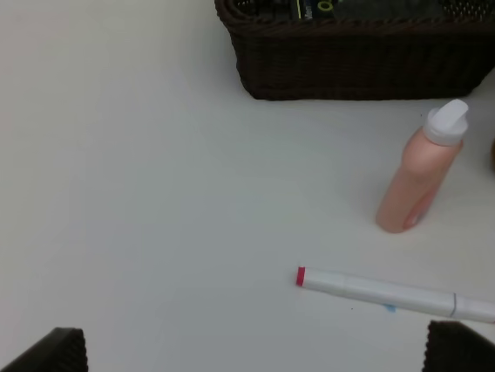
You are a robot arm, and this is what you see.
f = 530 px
- gripper lateral delta to the marker @ (397, 295): 4.7 in right.
- gripper advance to level with the marker @ (397, 295): 9.7 in.
